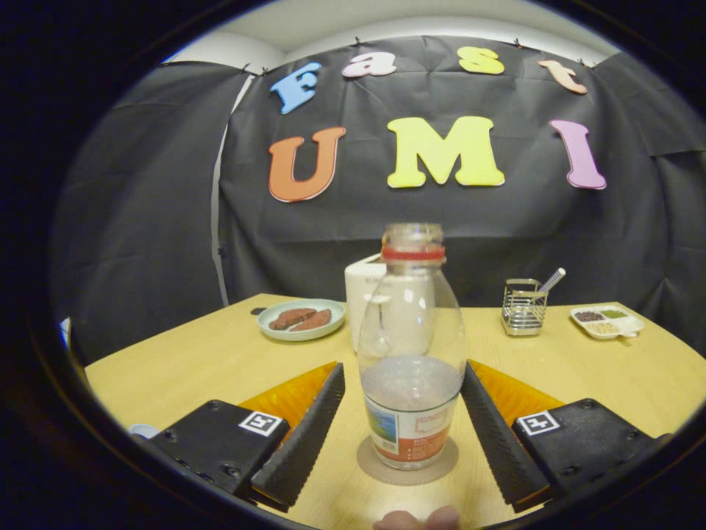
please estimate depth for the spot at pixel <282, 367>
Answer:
344 millimeters.
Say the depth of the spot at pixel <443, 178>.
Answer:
607 millimeters.
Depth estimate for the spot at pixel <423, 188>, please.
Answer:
634 millimeters.
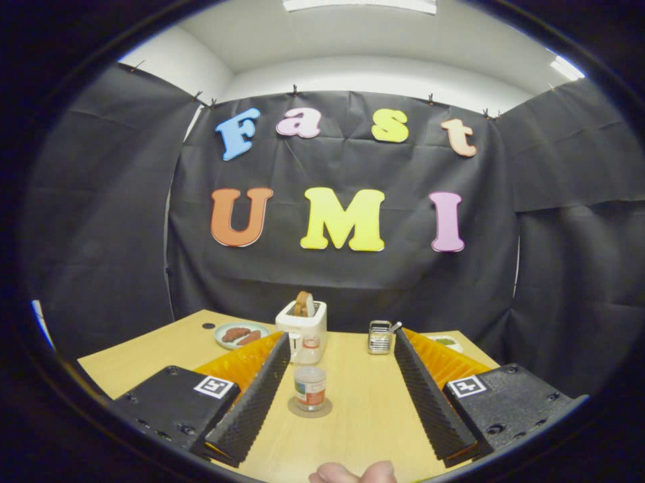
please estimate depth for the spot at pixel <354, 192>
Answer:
930 millimeters.
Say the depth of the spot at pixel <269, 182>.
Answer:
998 millimeters.
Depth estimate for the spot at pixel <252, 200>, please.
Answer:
997 millimeters.
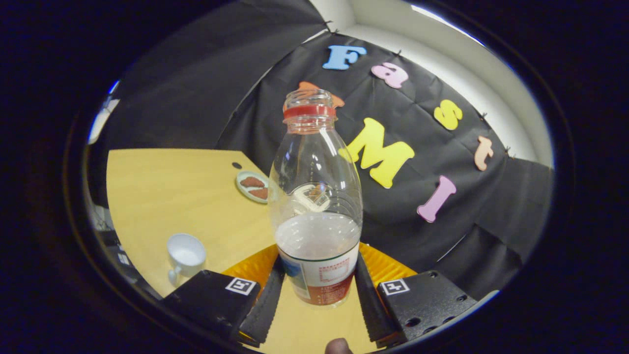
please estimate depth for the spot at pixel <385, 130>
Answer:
787 millimeters.
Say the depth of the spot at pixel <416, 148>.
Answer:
759 millimeters.
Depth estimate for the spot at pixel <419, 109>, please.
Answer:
730 millimeters.
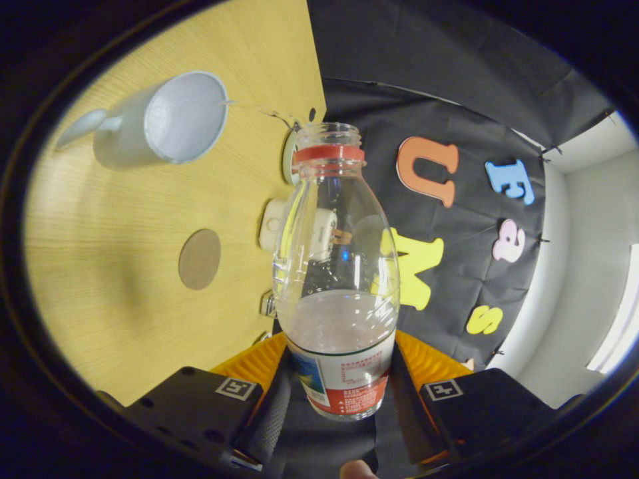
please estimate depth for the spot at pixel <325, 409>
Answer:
101 millimeters.
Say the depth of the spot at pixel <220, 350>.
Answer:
363 millimeters.
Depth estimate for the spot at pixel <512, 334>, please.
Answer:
859 millimeters.
